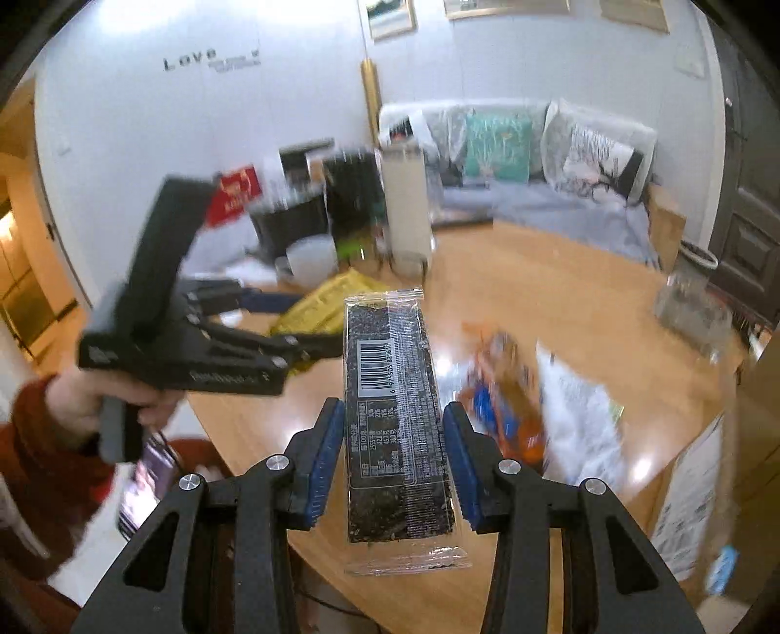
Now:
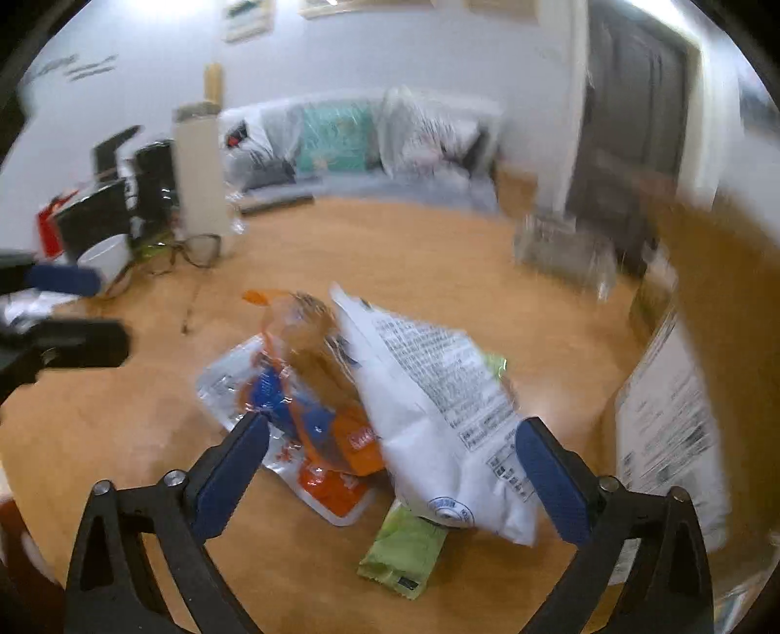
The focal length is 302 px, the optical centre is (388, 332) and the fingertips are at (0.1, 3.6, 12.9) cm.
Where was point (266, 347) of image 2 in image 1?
[478, 368]
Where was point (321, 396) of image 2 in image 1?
[514, 409]
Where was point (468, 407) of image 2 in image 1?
[595, 434]
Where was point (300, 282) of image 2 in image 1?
[491, 311]
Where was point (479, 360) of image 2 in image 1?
[608, 407]
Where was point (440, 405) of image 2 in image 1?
[582, 427]
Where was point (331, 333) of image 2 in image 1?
[521, 364]
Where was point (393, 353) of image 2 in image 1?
[565, 396]
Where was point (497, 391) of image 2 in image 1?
[612, 429]
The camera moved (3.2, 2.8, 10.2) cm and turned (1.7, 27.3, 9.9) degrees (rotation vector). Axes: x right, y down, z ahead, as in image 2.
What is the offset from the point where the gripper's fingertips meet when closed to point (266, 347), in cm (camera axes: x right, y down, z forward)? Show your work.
Match in image 1: (478, 368)
Lens distortion: too large to triangulate
Depth ≈ 18.0 cm
Right of the camera ≈ -7.7 cm
Down from the camera ≈ 0.9 cm
Offset = (right, down, depth) - fingertips = (-7.7, 0.9, 18.0) - (0.1, 3.6, 12.9) = (-7.8, -2.7, 5.1) cm
Between the fingers? no
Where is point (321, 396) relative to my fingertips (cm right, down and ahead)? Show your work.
Match in image 1: (514, 409)
Lens distortion: too large to triangulate
Depth ≈ 14.8 cm
Right of the camera ≈ -3.4 cm
Down from the camera ≈ 3.3 cm
Offset = (right, down, depth) - fingertips = (-3.4, 3.3, 14.8) - (0.1, 3.6, 12.9) = (-3.5, -0.3, 1.9) cm
Between the fingers? no
